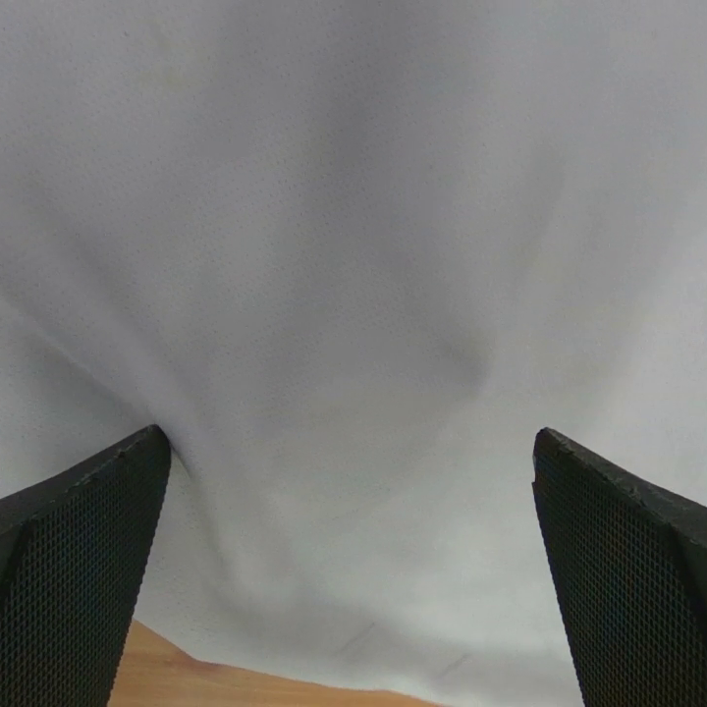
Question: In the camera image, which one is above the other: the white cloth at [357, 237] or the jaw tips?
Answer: The white cloth at [357, 237] appears above the jaw tips in the camera image.

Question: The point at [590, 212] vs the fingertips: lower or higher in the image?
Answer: The point at [590, 212] is higher in the image.

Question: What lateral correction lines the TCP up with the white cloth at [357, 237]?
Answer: Probably 0.2 cm to the right.

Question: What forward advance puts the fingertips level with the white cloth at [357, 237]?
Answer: 3.2 cm or so.

